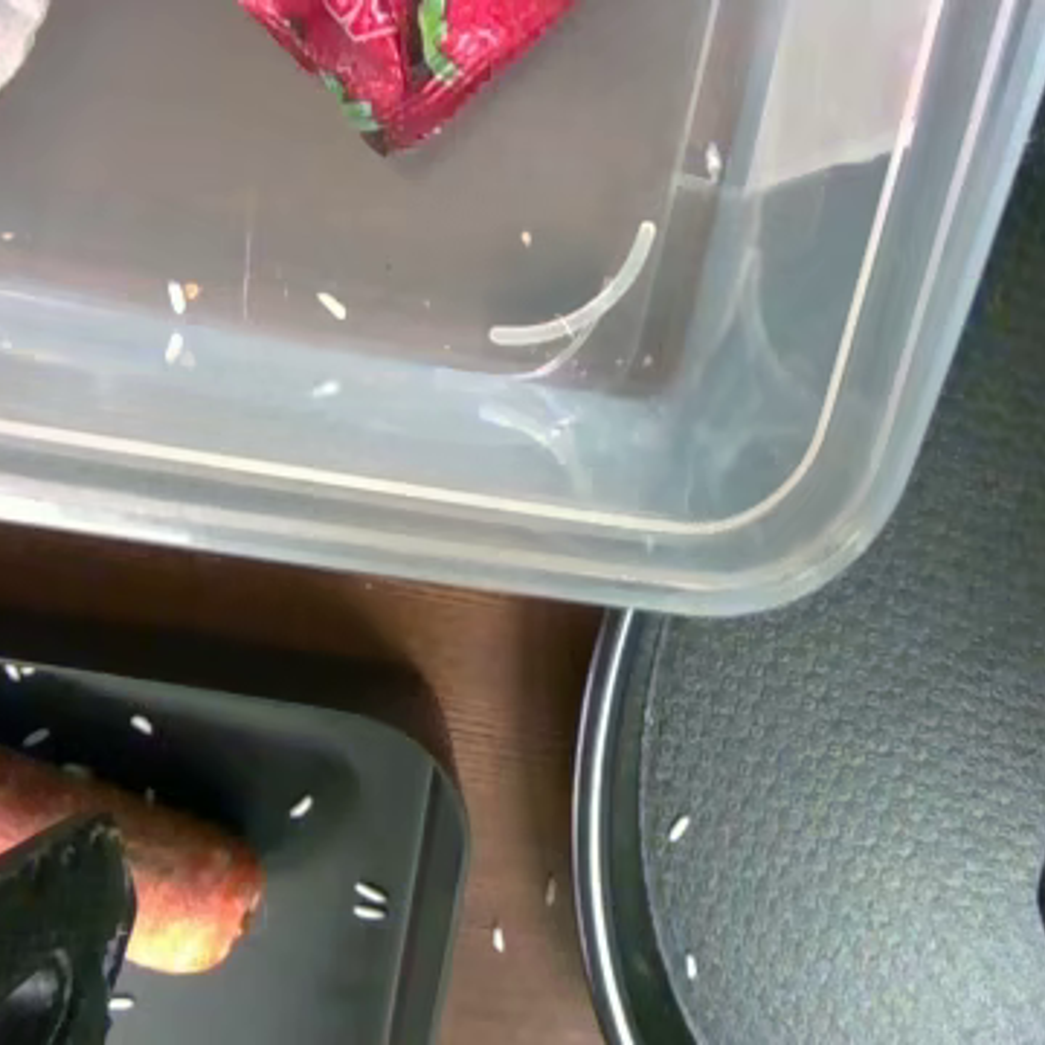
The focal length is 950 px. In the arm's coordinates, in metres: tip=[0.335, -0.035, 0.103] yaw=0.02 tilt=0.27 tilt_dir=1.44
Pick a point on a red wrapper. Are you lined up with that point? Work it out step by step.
Red wrapper: pixel (407, 56)
Spot straight below the gripper: (568, 585)
Offset right in the picture ≈ -0.029 m
Offset up in the picture ≈ 0.102 m
Picture right, in the arm's axes = (cos(yaw), sin(yaw)) = (cos(0.02), sin(0.02)) = (1.000, 0.020)
Picture up, in the arm's axes = (-sin(yaw), cos(yaw)) = (-0.020, 1.000)
Move = offset right × picture right + offset up × picture up = -0.029 × (1.000, 0.020) + 0.102 × (-0.020, 1.000) = (-0.031, 0.101) m
New position = tip + move = (0.335, -0.035) + (-0.031, 0.101) = (0.304, 0.066) m
Length of the move = √((-0.031)² + 0.101²) = 0.106 m
Lined up (within 0.02 m)? 0.106 ≥ 0.02, so no
